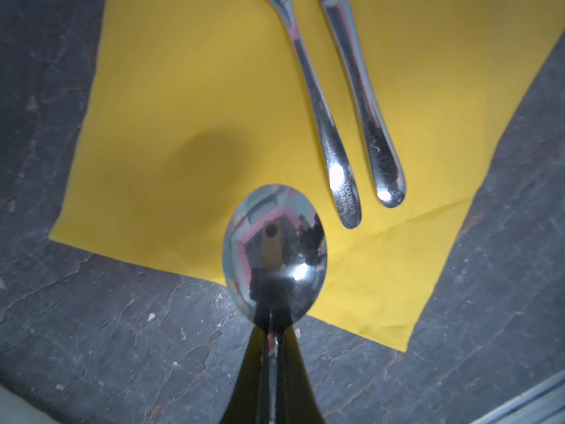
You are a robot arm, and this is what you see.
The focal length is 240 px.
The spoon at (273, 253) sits 8.0 cm from the camera.
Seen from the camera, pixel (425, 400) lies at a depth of 18.9 cm.
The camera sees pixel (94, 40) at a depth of 9.6 cm.
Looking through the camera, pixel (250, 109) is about 11.2 cm away.
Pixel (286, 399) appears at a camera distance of 6.2 cm.
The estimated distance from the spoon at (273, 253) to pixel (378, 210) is 8.1 cm.
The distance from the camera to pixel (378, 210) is 13.6 cm.
